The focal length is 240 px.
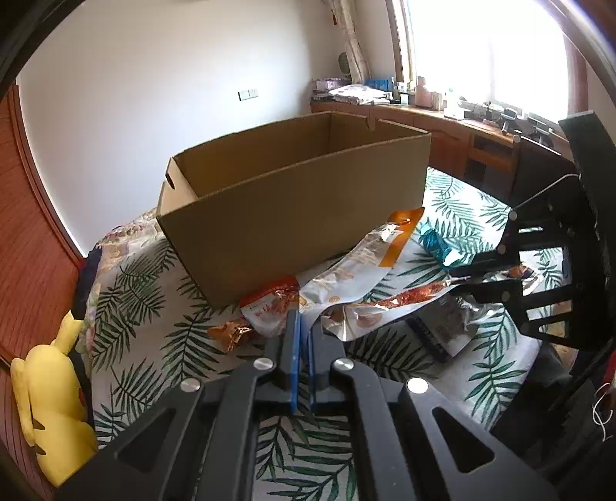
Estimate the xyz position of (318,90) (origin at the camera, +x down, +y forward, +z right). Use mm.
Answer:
(-1535, 1804, 114)

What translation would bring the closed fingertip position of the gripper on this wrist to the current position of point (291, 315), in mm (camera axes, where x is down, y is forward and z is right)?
(-6, -17, -7)

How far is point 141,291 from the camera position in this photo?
10.66 inches

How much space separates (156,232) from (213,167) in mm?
731

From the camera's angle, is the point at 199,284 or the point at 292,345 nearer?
the point at 292,345

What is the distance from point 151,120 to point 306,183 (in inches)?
75.76

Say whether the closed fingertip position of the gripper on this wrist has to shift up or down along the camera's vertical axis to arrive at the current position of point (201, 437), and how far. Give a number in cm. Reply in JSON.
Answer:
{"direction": "down", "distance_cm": 2.1}

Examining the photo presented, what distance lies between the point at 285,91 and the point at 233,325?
2.22 meters

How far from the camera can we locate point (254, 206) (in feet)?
0.60

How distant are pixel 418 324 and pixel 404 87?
1921mm

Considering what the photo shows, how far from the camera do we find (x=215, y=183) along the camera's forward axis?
1.219 ft

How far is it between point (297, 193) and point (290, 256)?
68mm

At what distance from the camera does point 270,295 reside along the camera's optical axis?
226mm

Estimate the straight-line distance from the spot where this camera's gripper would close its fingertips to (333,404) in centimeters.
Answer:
6.7

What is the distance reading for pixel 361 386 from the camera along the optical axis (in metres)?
0.07

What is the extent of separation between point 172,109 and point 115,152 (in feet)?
1.89

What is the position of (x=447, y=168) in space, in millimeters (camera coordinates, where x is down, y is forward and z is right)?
(-524, 1167, 847)

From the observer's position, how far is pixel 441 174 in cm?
41.3

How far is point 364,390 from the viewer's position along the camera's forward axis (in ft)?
0.21

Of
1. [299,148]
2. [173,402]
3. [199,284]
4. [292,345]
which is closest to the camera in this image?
[173,402]

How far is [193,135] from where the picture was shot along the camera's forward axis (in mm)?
1599

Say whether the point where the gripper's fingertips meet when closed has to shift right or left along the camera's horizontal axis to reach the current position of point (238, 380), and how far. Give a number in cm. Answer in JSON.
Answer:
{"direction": "left", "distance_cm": 2.2}

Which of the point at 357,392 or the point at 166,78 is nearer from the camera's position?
the point at 357,392

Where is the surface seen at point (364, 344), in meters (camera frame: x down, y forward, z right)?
(0.076, 0.189, 0.050)

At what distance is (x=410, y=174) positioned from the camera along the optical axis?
0.25 metres

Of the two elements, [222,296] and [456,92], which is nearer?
[222,296]

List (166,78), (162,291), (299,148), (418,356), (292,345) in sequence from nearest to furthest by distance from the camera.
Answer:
1. (292,345)
2. (418,356)
3. (162,291)
4. (299,148)
5. (166,78)
